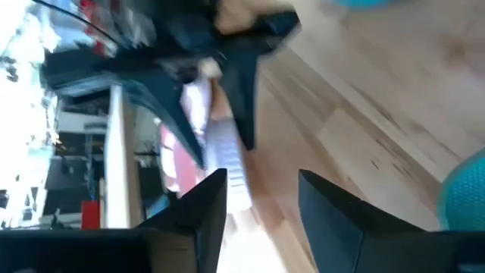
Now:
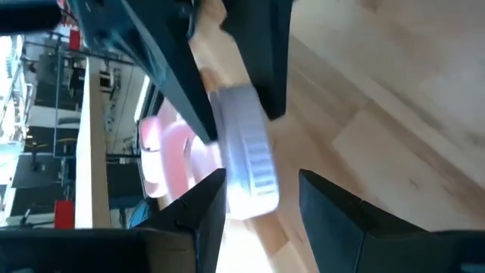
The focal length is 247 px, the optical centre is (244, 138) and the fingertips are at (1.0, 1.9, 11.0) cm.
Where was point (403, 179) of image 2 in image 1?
[367, 161]
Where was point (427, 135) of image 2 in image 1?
[384, 125]
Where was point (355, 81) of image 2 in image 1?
[334, 85]
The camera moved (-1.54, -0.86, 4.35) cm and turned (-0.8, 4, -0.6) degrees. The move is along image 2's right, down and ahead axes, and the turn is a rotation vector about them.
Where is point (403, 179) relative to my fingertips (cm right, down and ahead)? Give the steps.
In image 1: (367, 161)
Lens distortion: small
With the camera's turn undone = (367, 161) rotated by (0.8, -4, 0.6) degrees = (346, 158)
Parallax in x = 346 - 403 = -57 px
Pixels from centre = 346 - 244 = 102 px
Depth = (focal length * move right - pixels from centre * move ahead) / parallax = (247 * (-1.54) - 102 * 4.35) / (-57) = (-380.38 - 443.7) / (-57) = -824.08 / (-57) = 14.5 cm
Right of the camera: about 9.5 cm
Down from the camera: about 2.4 cm
Offset = (right, down, depth) - fingertips = (9.5, 2.4, 14.5) - (1.0, 1.9, 11.0) = (8.5, 0.5, 3.5) cm
Between the fingers? no
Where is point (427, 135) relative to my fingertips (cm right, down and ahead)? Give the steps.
In image 1: (384, 125)
Lens distortion: small
With the camera's turn undone = (384, 125) rotated by (0.8, -4, 0.6) degrees = (362, 123)
Parallax in x = 362 - 427 = -65 px
Pixels from centre = 362 - 244 = 118 px
Depth = (focal length * move right - pixels from centre * move ahead) / parallax = (247 * (-1.54) - 118 * 4.35) / (-65) = (-380.38 - 513.3) / (-65) = -893.68 / (-65) = 13.7 cm
Right of the camera: about 10.3 cm
Down from the camera: about -0.2 cm
Offset = (right, down, depth) - fingertips = (10.3, -0.2, 13.7) - (1.0, 1.9, 11.0) = (9.3, -2.1, 2.7) cm
Between the fingers? no
